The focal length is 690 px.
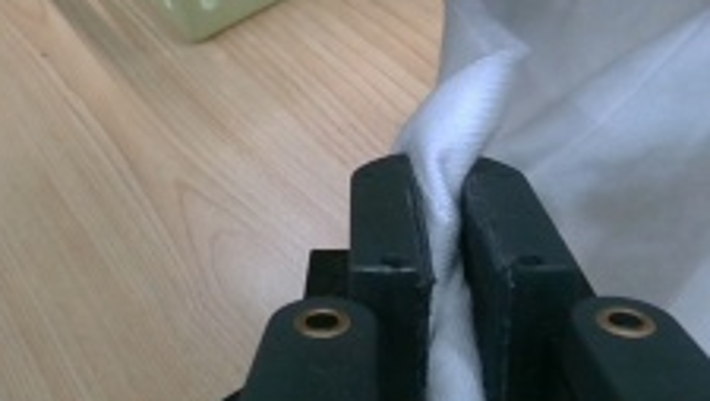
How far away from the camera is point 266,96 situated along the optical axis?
30.2 cm

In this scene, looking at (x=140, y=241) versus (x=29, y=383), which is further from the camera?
(x=140, y=241)

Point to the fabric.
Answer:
[683,58]

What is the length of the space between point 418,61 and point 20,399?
0.20m

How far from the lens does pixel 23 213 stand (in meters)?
0.27

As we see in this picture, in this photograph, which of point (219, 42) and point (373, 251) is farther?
point (219, 42)

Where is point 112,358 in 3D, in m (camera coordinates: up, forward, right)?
(-0.053, 0.234, -0.081)

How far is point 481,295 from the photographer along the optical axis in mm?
85

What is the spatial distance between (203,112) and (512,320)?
0.24 metres

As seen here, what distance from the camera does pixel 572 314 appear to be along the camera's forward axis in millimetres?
70

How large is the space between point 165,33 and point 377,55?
10.5cm

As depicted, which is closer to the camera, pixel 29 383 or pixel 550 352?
pixel 550 352

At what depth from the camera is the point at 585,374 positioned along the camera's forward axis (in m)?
0.07

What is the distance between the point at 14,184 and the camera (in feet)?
0.93

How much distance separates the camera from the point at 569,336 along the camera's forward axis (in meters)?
0.07

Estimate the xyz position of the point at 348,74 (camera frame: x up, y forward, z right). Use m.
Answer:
(0.057, 0.307, -0.003)

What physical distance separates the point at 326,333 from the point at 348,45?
0.863 feet

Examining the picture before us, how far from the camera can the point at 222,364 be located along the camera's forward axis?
9.06 inches
